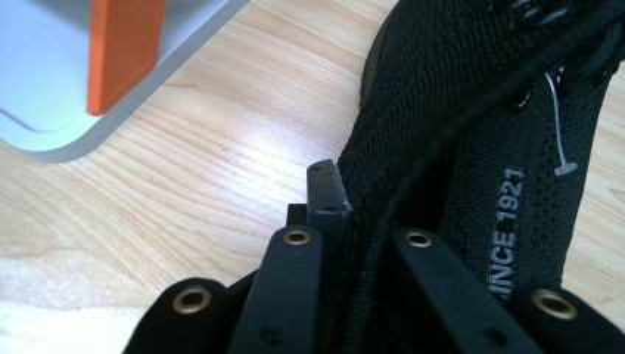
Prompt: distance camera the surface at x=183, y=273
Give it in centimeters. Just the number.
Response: 13.8

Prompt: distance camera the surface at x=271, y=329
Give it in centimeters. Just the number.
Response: 5.0

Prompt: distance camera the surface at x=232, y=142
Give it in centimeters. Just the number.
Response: 16.3

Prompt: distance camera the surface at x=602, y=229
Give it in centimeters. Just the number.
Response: 17.0

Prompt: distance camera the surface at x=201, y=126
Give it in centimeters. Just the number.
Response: 16.5

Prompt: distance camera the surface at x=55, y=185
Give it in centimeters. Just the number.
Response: 14.5

